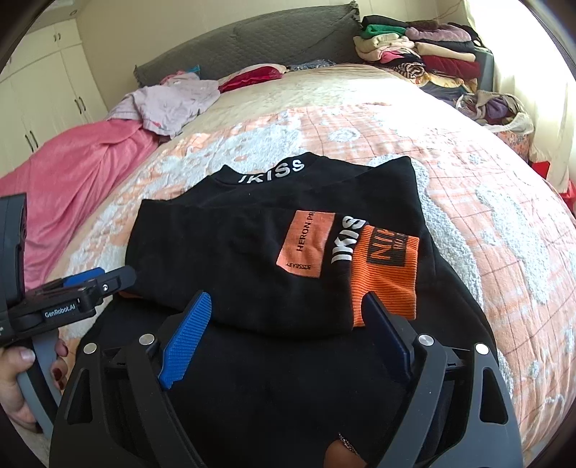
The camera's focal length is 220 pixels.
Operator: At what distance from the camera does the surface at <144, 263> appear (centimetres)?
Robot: About 21.5 centimetres.
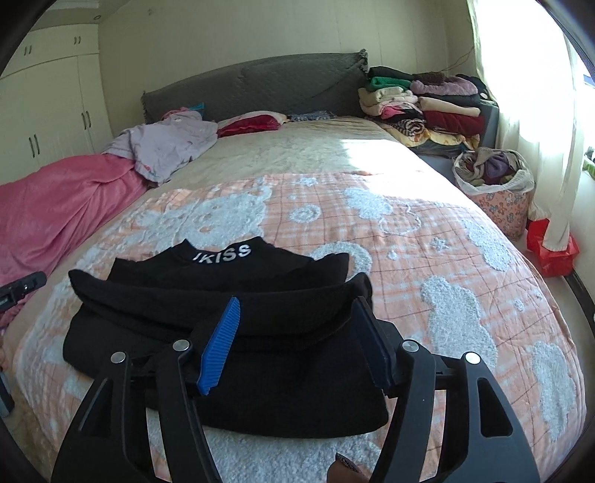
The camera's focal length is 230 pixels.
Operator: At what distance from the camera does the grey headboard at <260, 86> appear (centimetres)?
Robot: About 158.9 centimetres.
